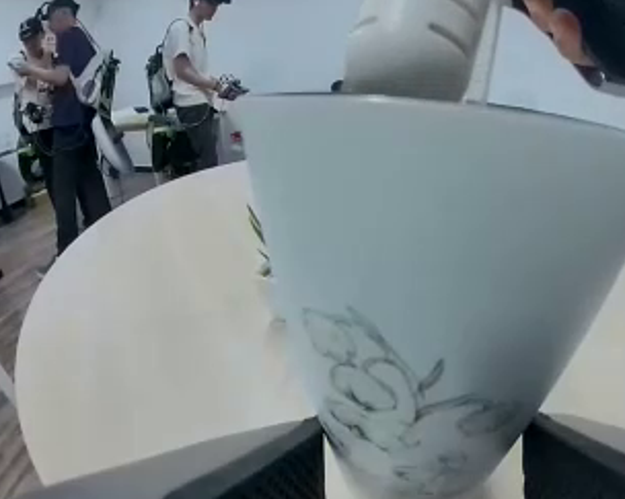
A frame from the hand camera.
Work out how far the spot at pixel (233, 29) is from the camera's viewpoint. 2.947 m.
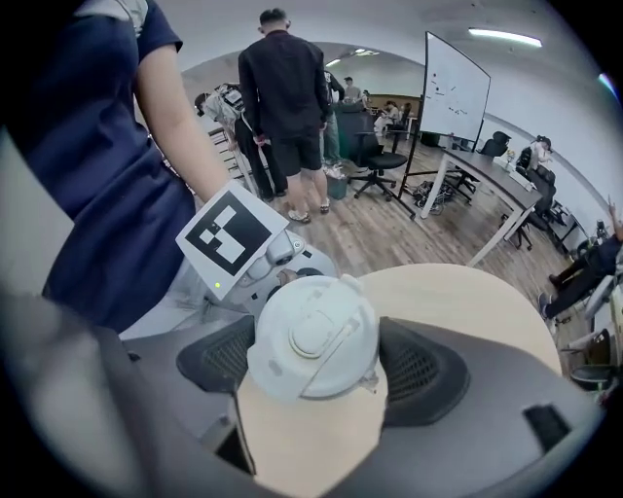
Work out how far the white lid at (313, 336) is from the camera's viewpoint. 0.077 m.
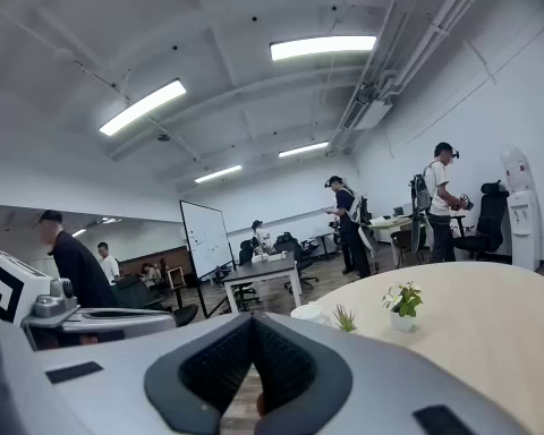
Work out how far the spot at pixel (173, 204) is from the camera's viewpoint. 4.421 m.
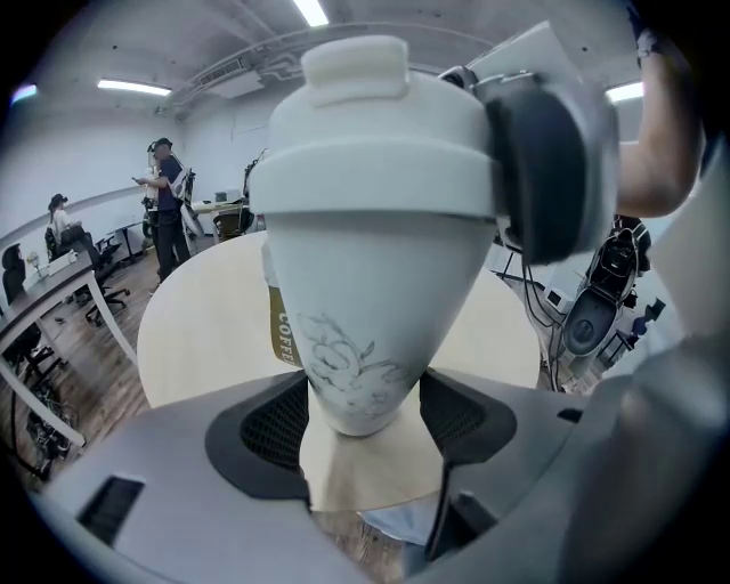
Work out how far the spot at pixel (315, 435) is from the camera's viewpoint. 0.116 m.
